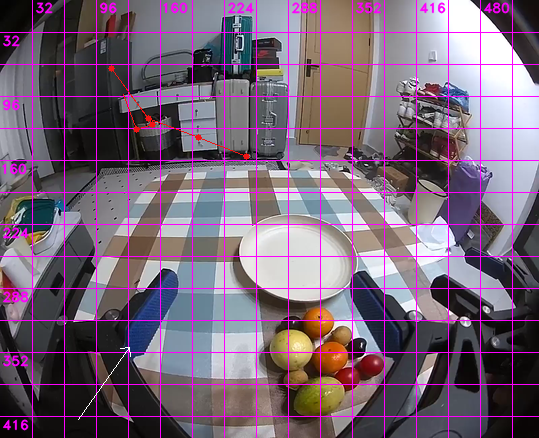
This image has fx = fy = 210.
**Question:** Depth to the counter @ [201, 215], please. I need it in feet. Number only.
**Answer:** 1.4

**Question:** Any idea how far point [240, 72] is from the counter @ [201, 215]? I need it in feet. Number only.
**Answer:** 5.3

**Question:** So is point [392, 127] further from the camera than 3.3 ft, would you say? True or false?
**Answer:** true

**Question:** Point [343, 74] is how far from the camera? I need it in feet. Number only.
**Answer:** 6.1

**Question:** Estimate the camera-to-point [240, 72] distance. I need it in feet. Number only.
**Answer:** 5.0

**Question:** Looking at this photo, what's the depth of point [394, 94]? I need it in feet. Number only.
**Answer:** 5.3

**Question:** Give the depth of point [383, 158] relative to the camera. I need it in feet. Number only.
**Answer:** 5.9

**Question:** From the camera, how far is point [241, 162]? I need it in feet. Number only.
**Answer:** 5.9

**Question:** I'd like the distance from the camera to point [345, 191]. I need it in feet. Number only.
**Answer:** 1.8

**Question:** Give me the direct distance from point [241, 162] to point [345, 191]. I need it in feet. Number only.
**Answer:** 4.5

